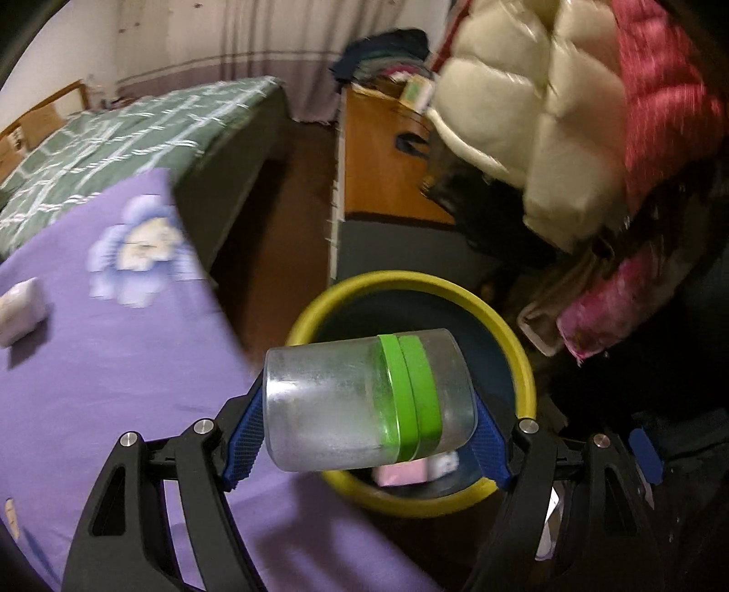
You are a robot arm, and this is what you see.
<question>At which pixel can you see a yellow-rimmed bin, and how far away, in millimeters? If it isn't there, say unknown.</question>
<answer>column 524, row 364, 249 millimetres</answer>
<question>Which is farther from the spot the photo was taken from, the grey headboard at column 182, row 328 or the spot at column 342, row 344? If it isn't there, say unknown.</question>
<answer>unknown</answer>
